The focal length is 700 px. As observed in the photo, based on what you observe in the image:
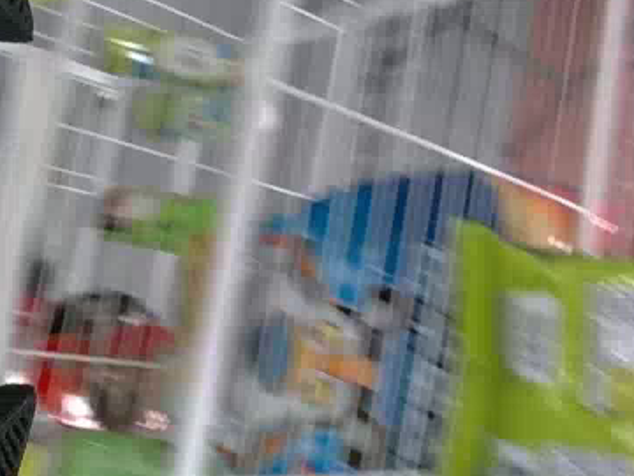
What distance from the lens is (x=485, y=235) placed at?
35.7 cm

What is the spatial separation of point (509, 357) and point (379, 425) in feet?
0.424

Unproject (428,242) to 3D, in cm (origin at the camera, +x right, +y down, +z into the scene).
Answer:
(6.9, 0.2, 43.1)

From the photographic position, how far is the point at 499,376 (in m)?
0.343

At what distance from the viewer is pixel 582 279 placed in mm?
325

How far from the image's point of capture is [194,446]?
263mm

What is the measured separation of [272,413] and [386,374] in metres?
0.085

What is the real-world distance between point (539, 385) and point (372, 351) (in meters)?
0.140

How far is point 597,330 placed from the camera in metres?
0.318

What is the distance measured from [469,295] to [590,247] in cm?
13.0

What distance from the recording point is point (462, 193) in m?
0.423

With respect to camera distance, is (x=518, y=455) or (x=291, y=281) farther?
(x=291, y=281)

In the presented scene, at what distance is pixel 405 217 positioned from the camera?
1.447 ft

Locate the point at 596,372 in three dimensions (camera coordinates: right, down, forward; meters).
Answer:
(0.125, 0.060, 0.315)

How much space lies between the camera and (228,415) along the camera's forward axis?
491 mm

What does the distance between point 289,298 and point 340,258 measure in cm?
4.8

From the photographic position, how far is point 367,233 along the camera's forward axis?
0.454 m

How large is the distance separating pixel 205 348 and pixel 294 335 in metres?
0.209

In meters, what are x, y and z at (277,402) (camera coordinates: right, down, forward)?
(-0.027, 0.110, 0.470)

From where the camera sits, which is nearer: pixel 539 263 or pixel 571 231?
pixel 539 263

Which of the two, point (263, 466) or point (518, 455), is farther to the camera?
point (263, 466)
